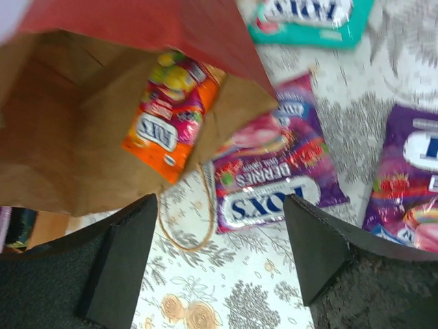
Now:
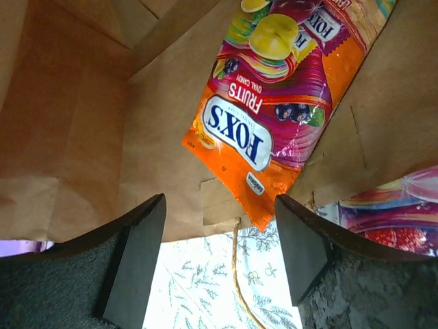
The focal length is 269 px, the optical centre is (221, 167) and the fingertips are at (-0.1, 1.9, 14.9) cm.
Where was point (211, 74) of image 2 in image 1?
[140, 100]
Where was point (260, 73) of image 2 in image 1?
[170, 98]
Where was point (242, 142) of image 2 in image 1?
[161, 138]
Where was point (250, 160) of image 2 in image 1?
[166, 147]
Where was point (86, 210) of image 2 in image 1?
[50, 189]
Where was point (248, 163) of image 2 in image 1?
[165, 149]
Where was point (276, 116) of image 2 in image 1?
[179, 119]
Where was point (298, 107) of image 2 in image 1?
[189, 114]
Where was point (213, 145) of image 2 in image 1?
[144, 144]
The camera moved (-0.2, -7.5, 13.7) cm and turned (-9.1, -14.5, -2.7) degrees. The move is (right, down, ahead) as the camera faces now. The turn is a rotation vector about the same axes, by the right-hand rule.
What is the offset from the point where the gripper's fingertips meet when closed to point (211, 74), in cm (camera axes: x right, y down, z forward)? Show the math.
Match in image 1: (140, 100)
Lens distortion: small
Corrected for the turn = (140, 100) rotated by (9.1, 14.5, 2.7) degrees = (212, 54)
Shift in y = 54 - 74 = -20 px
Pixels from centre = 54 - 167 = -113 px
Depth = (focal length · move down - pixels from centre · move ahead) / shift = (269 · (-7.5) - (-113) · 13.7) / (-20) = (-2017.5 - (-1548.1)) / (-20) = -469.4 / (-20) = 23.5 cm
Right of the camera = (x - centre x) · depth / focal length = (211 - 221) · 23.5 / 269 = -0.9 cm
Down from the camera = (y - centre y) · depth / focal length = (74 - 167) · 23.5 / 269 = -8.1 cm
From the fingertips = (right, down, depth) - fingertips = (-0.9, -8.1, 23.5) - (-0.1, 1.9, 14.9) = (-0.8, -10.0, 8.6) cm
Between the fingers? no
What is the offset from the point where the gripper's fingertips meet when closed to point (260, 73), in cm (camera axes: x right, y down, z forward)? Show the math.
Match in image 1: (170, 98)
Lens distortion: small, but the shift is too small to rely on once the turn is undone
Estimated depth ≈ 18.6 cm
Right of the camera = (x - centre x) · depth / focal length = (260 - 221) · 18.6 / 269 = 2.7 cm
Down from the camera = (y - centre y) · depth / focal length = (73 - 167) · 18.6 / 269 = -6.5 cm
From the fingertips = (right, down, depth) - fingertips = (2.7, -6.5, 18.6) - (-0.1, 1.9, 14.9) = (2.8, -8.4, 3.7) cm
Between the fingers? no
